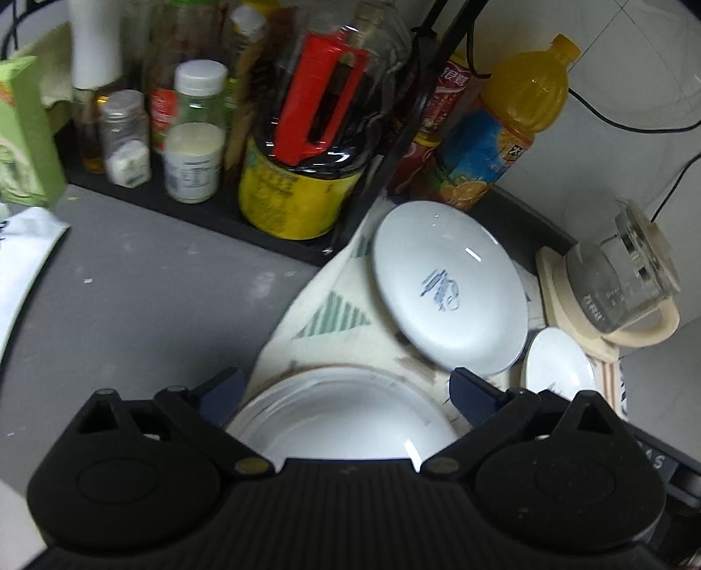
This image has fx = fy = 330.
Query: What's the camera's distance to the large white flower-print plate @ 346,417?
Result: 0.236 meters.
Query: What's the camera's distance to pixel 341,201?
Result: 0.261 meters.
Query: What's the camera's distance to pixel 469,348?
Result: 0.322 meters.
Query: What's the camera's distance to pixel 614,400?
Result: 0.399 meters.
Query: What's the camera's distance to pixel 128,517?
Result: 0.038 meters.
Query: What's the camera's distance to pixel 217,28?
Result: 0.178 meters.
